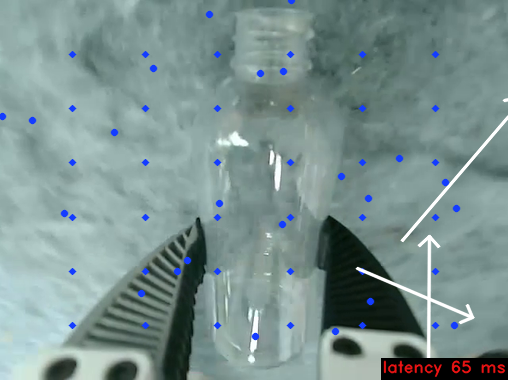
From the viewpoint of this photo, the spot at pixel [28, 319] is 20.2 centimeters away.
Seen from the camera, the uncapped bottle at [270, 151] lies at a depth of 11.7 centimeters.
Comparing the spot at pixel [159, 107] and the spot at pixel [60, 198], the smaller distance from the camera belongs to the spot at pixel [159, 107].
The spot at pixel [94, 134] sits 13.3 centimeters from the camera.
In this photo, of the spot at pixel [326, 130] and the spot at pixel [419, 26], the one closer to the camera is the spot at pixel [419, 26].
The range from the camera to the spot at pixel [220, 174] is 12.4 centimeters.
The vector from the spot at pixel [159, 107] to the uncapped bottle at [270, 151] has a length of 4.2 centimeters.
